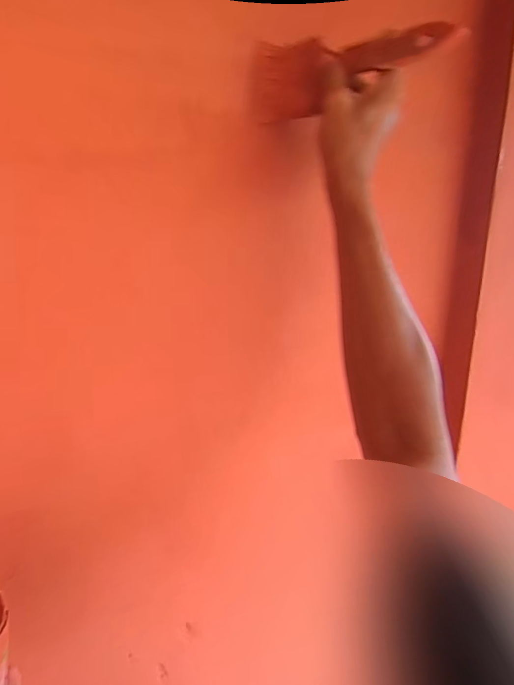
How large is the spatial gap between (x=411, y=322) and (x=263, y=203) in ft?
0.66

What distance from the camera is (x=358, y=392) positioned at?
32.6 cm

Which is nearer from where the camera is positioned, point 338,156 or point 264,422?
point 338,156

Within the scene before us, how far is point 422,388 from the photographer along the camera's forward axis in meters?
0.29

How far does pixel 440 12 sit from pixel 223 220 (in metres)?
0.52

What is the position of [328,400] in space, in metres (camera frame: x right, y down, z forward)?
(0.073, 0.059, 0.355)

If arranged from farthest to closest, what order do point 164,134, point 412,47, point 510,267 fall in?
point 510,267 → point 164,134 → point 412,47

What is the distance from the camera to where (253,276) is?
15.78 inches

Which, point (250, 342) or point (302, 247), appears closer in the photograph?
point (302, 247)

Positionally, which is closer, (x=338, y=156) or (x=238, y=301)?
(x=338, y=156)

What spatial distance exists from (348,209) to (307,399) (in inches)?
7.60

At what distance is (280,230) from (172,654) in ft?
1.83

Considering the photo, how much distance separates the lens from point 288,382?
38.8cm

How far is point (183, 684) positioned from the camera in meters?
0.47

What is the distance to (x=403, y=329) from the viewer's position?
0.30 meters

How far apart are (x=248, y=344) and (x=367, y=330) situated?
0.15m

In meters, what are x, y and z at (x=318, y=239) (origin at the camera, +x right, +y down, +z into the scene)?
(0.062, -0.104, 0.350)

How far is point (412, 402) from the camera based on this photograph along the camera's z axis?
289 mm

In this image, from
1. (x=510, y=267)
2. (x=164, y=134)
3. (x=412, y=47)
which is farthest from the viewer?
(x=510, y=267)

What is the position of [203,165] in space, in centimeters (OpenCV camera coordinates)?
(-5.9, -19.4, 38.3)

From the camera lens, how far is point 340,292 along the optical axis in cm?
33.9

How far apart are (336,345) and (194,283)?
19.0cm

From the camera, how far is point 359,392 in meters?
0.33
